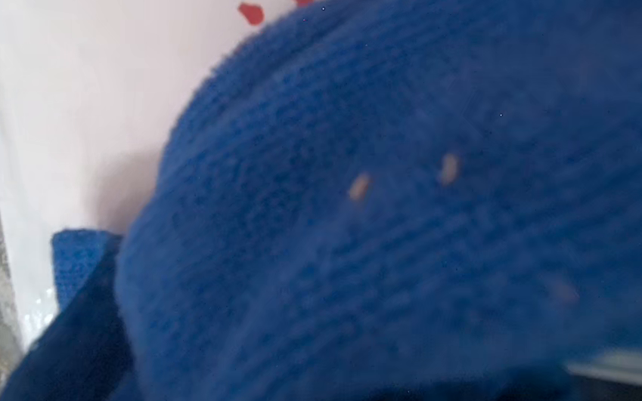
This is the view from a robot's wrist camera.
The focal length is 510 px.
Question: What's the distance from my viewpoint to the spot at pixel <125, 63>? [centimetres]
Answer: around 11.1 cm

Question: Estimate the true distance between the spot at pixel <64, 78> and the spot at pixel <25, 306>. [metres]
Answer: around 0.064 m

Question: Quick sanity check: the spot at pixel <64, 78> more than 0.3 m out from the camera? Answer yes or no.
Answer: no

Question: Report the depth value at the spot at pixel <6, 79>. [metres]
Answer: around 0.124 m

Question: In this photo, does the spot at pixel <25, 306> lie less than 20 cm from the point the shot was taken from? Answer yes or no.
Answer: yes

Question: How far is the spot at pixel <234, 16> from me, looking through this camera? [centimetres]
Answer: around 10.0 cm

